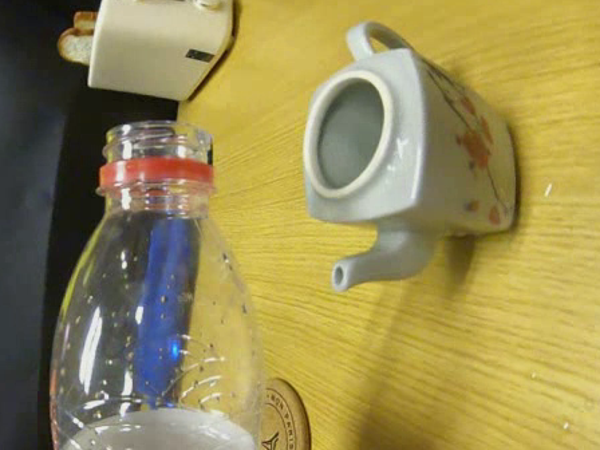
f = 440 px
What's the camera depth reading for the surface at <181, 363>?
Roughly 85 millimeters
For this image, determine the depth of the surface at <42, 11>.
Roughly 508 millimeters
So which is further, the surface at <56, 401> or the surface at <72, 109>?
The surface at <72, 109>
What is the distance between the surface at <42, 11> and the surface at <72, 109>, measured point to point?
Roughly 215 millimeters
